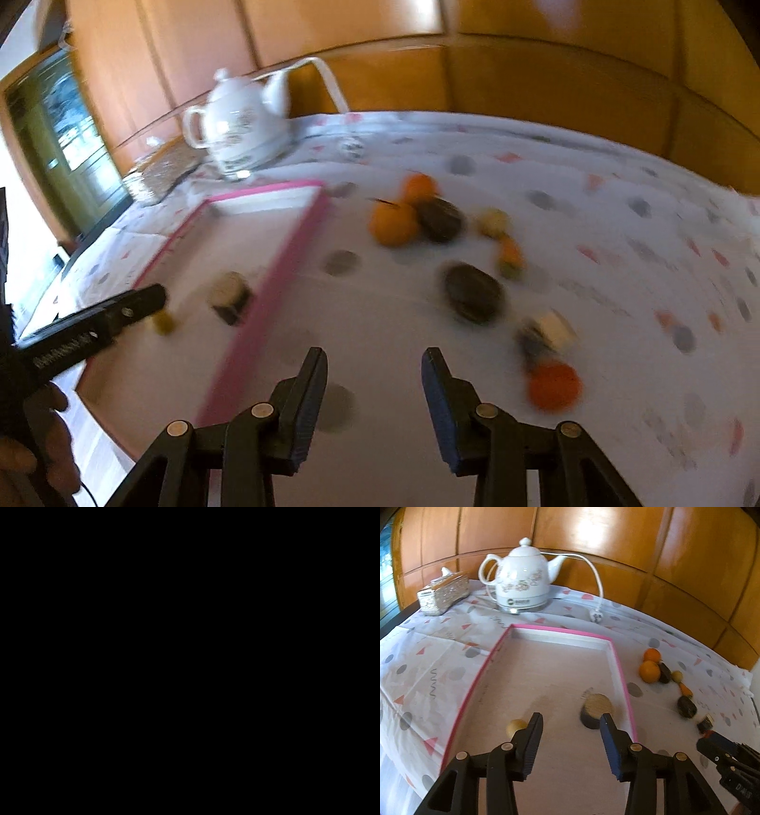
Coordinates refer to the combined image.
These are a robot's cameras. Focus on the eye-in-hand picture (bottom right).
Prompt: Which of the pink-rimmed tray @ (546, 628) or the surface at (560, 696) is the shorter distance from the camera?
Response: surface at (560, 696)

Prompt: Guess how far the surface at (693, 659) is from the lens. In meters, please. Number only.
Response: 0.342

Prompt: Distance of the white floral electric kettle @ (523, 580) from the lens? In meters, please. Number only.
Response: 0.320

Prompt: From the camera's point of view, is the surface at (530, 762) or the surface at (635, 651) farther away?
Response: surface at (635, 651)

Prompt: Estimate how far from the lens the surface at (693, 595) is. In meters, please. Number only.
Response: 0.370

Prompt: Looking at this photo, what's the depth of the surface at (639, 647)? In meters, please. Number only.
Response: 0.330

